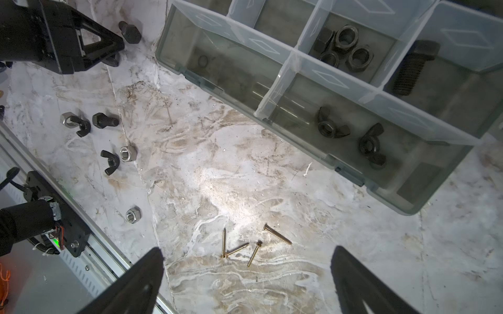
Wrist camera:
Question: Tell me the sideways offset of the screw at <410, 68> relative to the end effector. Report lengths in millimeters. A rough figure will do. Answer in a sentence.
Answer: The arm's lateral step to align the jaws with the screw at <410, 68> is 149 mm to the right.

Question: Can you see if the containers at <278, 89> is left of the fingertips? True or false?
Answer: false

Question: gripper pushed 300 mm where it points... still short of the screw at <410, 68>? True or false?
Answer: false

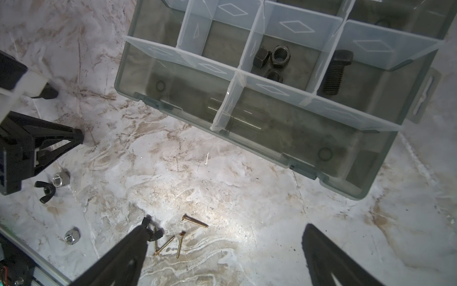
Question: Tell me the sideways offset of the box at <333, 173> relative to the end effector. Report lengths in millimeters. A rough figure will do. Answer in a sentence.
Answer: The arm's lateral step to align the jaws with the box at <333, 173> is 132 mm to the right.

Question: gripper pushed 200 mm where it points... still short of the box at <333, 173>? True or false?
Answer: false

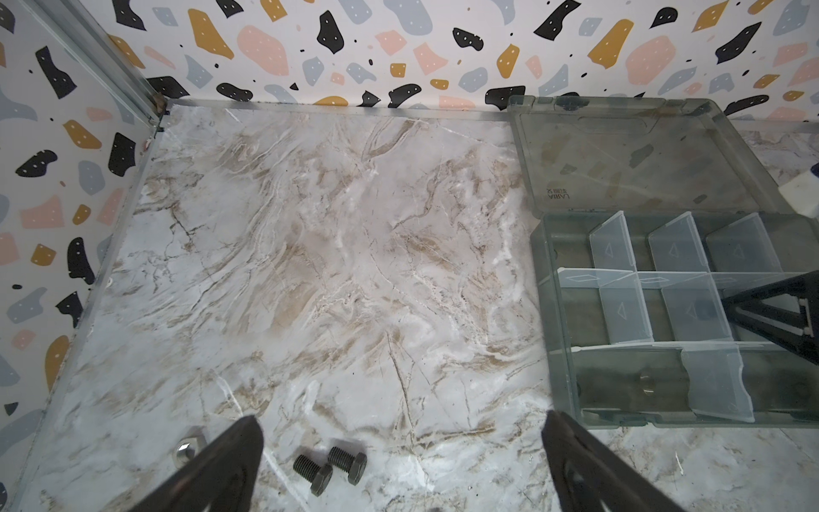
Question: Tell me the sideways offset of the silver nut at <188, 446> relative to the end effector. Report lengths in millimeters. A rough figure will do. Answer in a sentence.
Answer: The arm's lateral step to align the jaws with the silver nut at <188, 446> is 205 mm to the left.

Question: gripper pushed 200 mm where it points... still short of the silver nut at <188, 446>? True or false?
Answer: false

